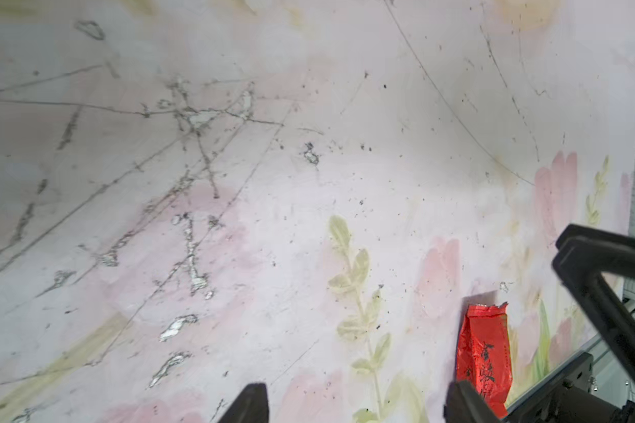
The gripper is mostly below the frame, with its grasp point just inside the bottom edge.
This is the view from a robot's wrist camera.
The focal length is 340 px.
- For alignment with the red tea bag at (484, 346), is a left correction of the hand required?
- no
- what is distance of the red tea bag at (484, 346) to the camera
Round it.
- 12 in
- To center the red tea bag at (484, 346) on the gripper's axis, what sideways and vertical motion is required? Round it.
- 4 in right / 6 in down
